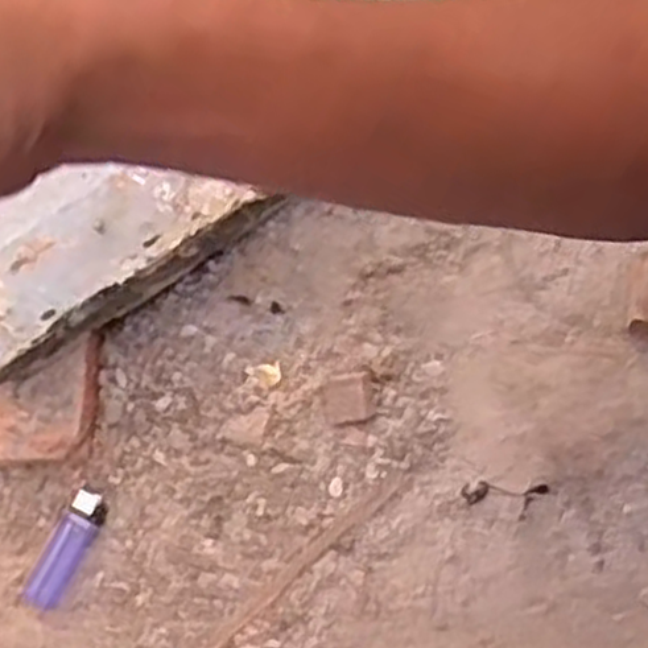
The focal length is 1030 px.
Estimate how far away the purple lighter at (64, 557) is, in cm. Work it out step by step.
Edges: (96, 492), (35, 609)
Physical size ~ 9.1 cm
Size in the image = sqrt((96 - 35)**2 + (609 - 492)**2) = 132 px
Depth = focal length * physical size / size in the image = 1030 * 9.1 / 132 = 71.0 cm
